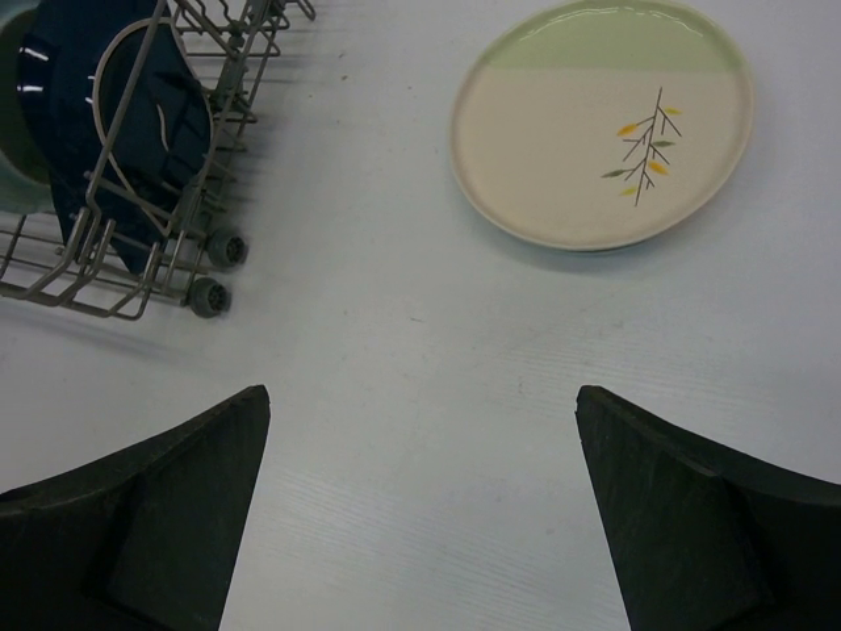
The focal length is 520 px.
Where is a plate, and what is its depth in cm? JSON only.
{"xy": [602, 118], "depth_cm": 38.6}
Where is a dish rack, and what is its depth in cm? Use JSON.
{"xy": [80, 276], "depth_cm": 34.1}
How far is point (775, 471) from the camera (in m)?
0.083
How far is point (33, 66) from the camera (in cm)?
32.2
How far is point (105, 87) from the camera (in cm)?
33.6
